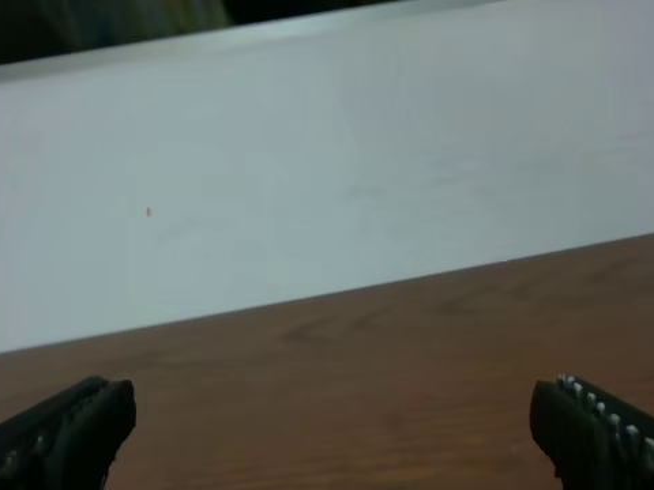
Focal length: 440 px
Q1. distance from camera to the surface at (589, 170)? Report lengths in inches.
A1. 24.7 inches

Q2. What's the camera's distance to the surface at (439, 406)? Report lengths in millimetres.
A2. 408 millimetres

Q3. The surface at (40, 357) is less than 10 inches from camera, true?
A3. nope

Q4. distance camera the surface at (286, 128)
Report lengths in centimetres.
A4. 58.5 centimetres

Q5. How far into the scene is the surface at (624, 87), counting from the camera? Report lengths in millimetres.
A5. 593 millimetres

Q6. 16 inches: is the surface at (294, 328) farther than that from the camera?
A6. yep

